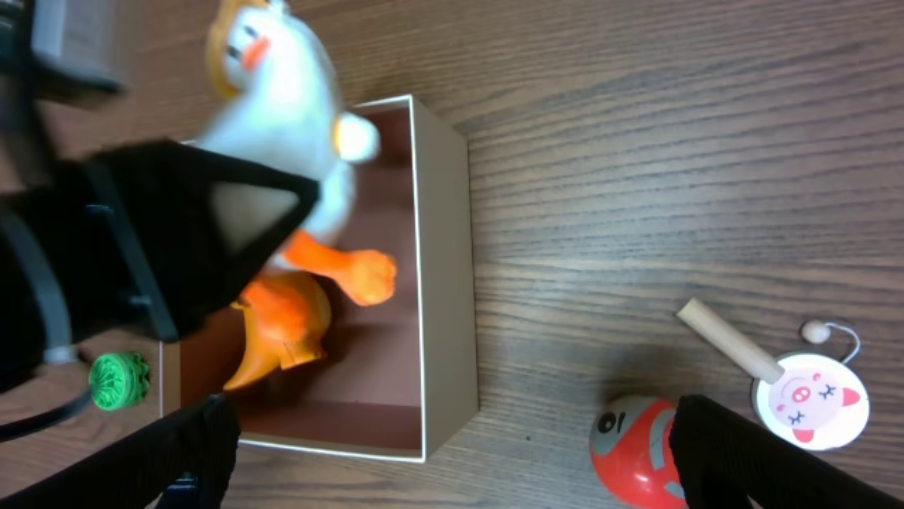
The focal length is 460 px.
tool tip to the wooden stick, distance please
21.2 centimeters.
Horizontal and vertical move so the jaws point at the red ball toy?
Right 9.2 centimeters and down 10.6 centimeters.
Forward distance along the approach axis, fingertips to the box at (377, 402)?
19.1 centimeters.
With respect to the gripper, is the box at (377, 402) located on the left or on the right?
Left.
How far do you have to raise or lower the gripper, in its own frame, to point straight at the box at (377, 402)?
Down 17.1 centimeters.
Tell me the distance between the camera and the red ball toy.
23.0 centimeters.
